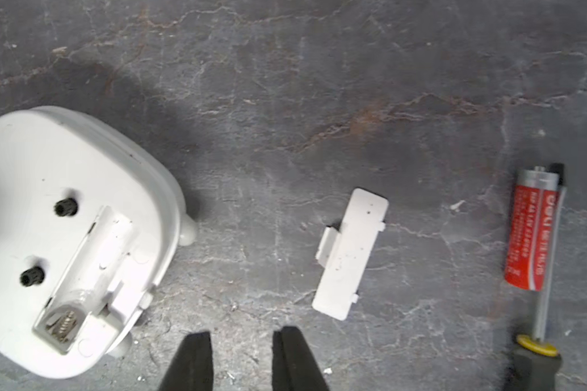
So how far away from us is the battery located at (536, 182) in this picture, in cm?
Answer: Approximately 16.2 centimetres.
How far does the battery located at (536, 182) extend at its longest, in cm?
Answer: I make the battery located at (536, 182) about 4.9 centimetres.
